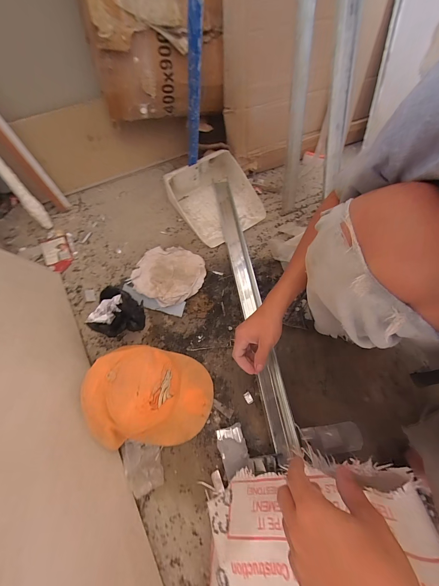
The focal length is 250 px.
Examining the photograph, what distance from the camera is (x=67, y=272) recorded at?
654mm

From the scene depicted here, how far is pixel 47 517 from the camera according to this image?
0.344m

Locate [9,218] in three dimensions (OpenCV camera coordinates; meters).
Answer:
(-0.599, -0.213, 0.723)

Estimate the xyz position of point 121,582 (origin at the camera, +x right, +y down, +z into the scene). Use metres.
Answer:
(-0.144, 0.424, 0.373)

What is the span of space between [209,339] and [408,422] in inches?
17.62

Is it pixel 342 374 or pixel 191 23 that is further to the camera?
pixel 342 374

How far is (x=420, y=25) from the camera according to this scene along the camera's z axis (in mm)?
642

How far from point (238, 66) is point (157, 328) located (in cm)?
80.4

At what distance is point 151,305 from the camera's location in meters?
0.620

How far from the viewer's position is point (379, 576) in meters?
0.160

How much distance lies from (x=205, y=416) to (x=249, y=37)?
37.68 inches

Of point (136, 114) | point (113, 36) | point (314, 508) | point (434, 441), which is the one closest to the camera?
point (314, 508)

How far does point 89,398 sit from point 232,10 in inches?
33.50

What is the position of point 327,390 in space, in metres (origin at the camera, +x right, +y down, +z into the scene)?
(0.235, 0.212, 0.553)

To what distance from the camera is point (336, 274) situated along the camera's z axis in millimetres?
234

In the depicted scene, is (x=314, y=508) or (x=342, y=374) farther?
(x=342, y=374)

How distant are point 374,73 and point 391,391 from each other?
852mm

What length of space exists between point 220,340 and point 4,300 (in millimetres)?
428

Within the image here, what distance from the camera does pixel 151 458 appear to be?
48.2cm

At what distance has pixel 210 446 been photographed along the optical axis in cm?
50.4

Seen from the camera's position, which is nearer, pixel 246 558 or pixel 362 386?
pixel 246 558

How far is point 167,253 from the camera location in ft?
2.212

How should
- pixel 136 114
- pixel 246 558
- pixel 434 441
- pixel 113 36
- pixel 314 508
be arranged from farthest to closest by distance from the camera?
pixel 136 114, pixel 113 36, pixel 434 441, pixel 246 558, pixel 314 508
